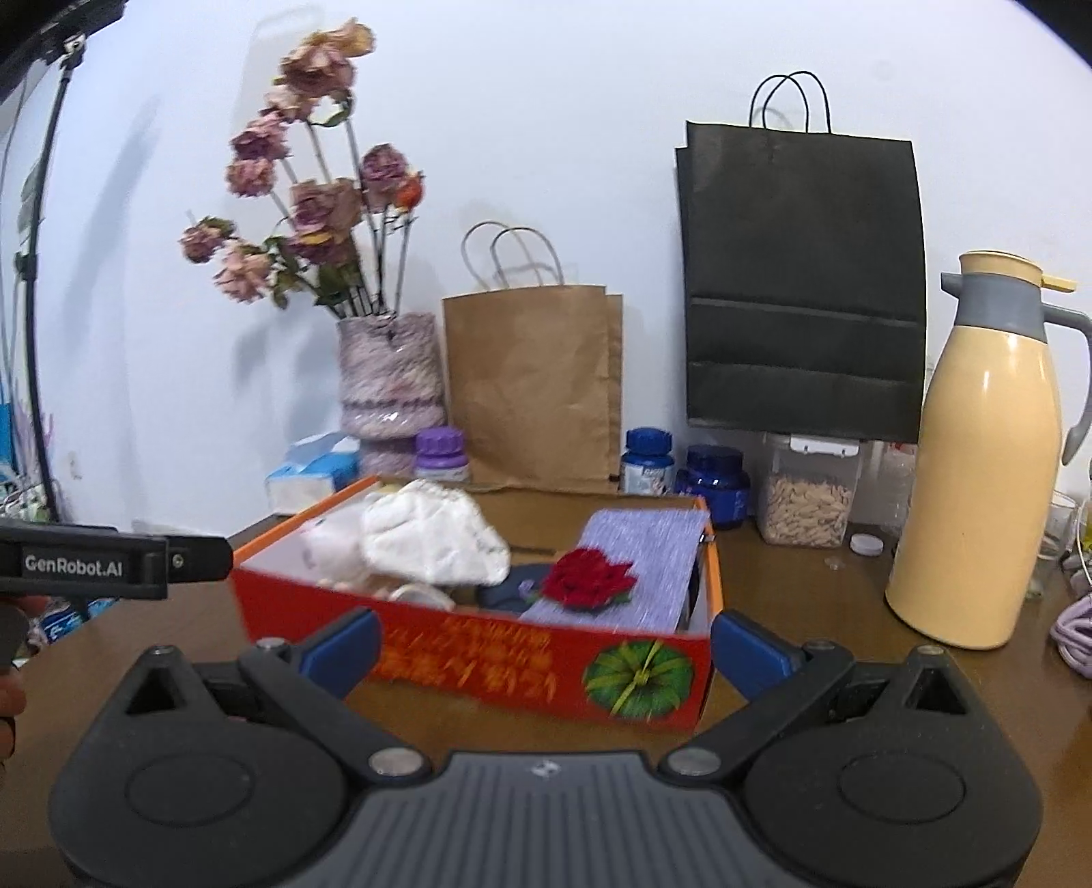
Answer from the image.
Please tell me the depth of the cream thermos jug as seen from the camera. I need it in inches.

About 10.4 in

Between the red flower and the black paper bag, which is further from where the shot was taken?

The black paper bag

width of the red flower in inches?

About 2.2 in

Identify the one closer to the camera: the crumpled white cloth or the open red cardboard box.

The open red cardboard box

